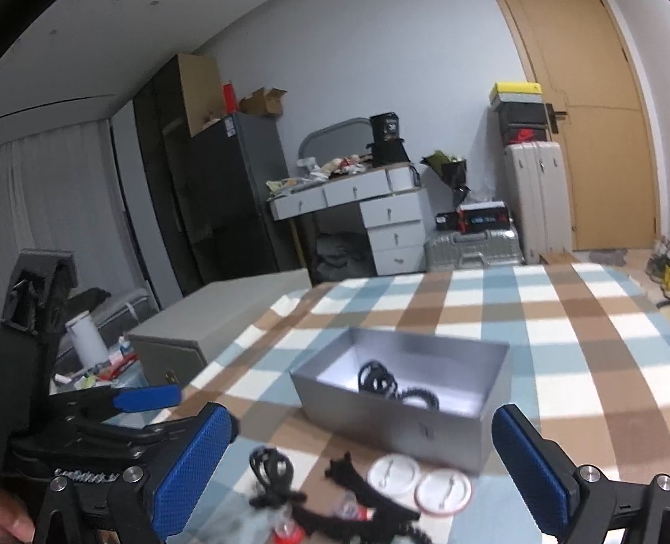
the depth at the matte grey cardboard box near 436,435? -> 0.19 m
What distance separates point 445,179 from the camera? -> 1.80 m
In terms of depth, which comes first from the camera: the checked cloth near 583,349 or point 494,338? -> the checked cloth near 583,349
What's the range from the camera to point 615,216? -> 1.48 m
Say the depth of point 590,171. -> 1.49 m
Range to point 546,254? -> 1.35 m
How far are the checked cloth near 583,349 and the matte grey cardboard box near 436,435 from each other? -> 0.23 m
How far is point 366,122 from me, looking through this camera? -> 1.99 m
